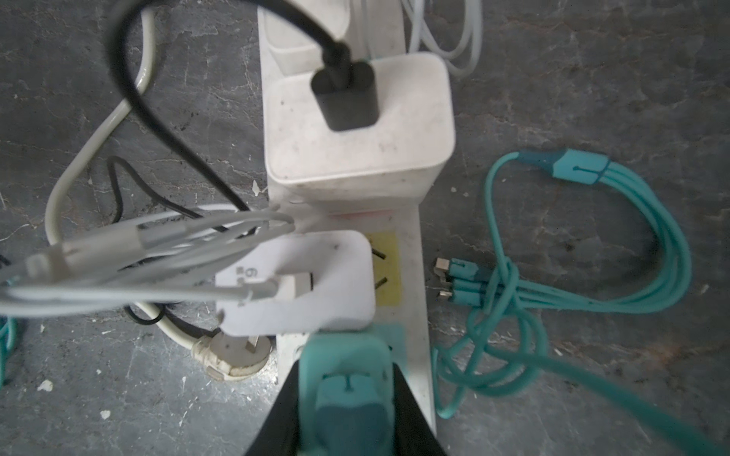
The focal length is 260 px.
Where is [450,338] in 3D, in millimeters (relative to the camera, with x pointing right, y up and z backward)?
(57, -60, -148)

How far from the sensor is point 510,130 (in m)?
0.147

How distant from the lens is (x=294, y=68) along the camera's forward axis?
78 mm

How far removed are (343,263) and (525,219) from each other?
0.123m

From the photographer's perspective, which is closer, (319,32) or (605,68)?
(319,32)

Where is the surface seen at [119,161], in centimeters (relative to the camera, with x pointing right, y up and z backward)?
(-16.3, 4.4, -17.9)

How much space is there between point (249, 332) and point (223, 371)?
3.14 inches

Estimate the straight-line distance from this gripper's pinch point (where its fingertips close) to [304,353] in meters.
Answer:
0.034

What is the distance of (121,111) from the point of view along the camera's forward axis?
0.179m

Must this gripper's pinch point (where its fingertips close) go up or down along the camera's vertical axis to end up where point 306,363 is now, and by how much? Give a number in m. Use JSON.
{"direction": "up", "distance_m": 0.017}

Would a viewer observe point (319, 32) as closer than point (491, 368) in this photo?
Yes

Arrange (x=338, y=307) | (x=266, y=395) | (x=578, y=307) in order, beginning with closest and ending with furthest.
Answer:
(x=338, y=307), (x=578, y=307), (x=266, y=395)

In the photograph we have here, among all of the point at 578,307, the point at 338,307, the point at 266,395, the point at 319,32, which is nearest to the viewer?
the point at 319,32

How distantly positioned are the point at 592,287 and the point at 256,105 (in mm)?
222

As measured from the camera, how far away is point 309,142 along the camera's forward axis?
2.93 inches

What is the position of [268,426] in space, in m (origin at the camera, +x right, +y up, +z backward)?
(-0.021, -0.047, -0.065)

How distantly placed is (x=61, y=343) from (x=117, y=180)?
0.381 feet

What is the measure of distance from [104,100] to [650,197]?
1.129 ft

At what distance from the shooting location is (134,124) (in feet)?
0.586

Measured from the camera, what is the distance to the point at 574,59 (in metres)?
0.144

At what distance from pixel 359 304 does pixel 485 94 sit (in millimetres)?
142

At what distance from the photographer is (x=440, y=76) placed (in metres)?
0.071

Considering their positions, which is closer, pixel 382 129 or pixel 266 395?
pixel 382 129

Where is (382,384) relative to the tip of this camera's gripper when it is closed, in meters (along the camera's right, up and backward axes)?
(0.008, 0.011, 0.026)

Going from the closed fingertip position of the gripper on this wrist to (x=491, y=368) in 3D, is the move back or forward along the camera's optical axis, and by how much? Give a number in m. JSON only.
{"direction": "forward", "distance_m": 0.049}

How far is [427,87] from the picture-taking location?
0.071 metres

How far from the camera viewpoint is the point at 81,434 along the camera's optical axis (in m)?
0.177
